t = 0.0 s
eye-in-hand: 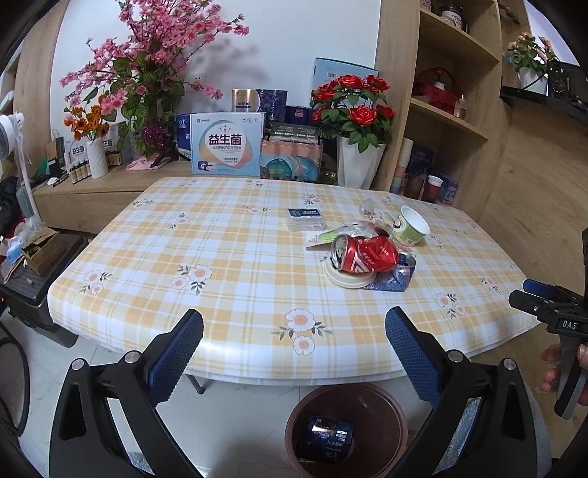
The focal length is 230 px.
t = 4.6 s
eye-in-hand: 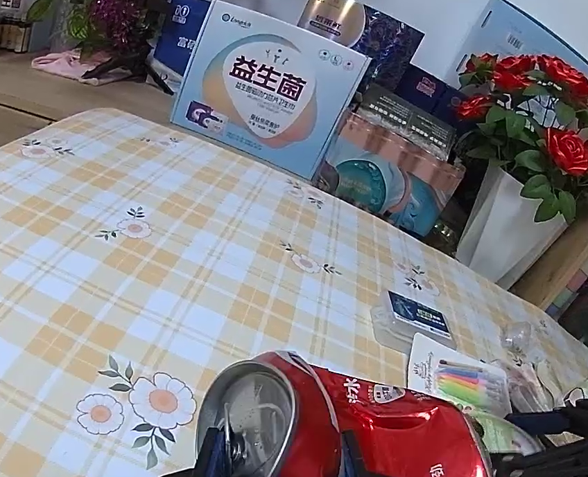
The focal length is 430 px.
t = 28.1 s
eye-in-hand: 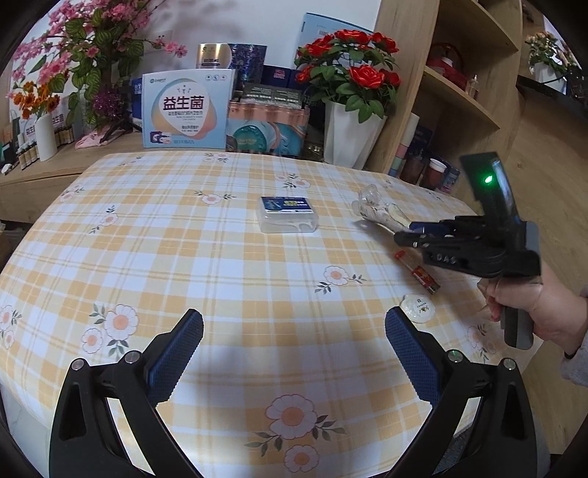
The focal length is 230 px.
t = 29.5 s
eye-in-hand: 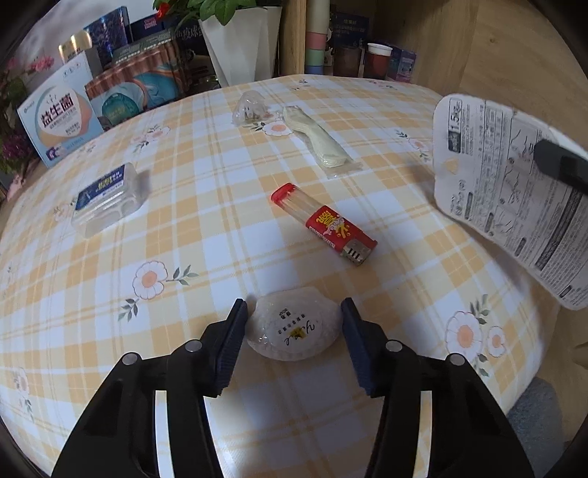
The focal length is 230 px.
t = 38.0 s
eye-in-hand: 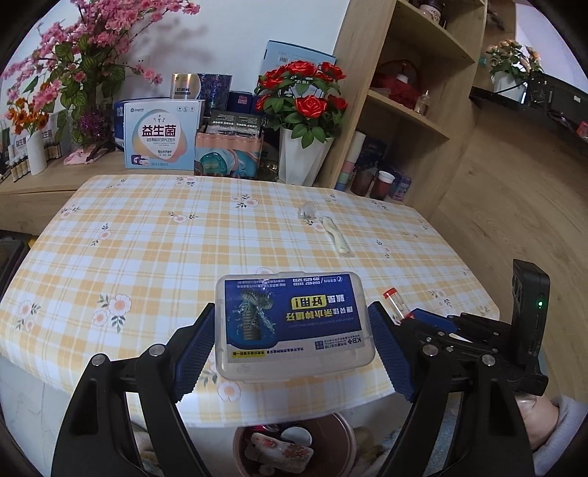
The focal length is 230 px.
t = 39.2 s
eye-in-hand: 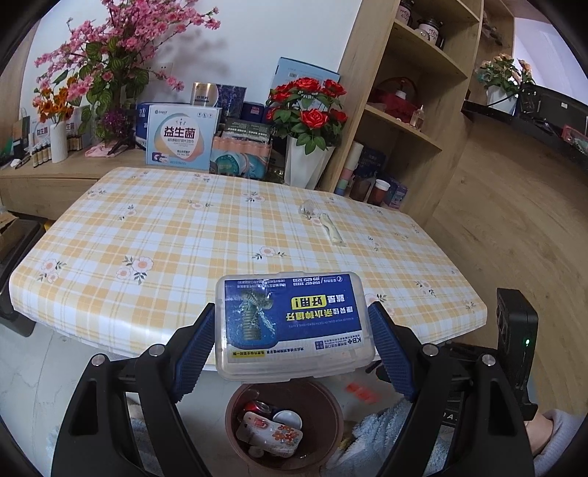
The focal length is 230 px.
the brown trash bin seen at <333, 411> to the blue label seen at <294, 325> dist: 48.6 centimeters
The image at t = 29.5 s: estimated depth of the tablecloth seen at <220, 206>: 17.2 centimeters
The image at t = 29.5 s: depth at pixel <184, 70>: 35.8 centimeters
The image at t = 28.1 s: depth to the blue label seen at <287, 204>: 30.6 centimeters
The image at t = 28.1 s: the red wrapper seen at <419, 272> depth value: 28.4 centimeters
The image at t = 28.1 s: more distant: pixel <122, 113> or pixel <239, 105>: Pixel <122, 113>
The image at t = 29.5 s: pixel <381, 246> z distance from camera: 15.4 centimeters
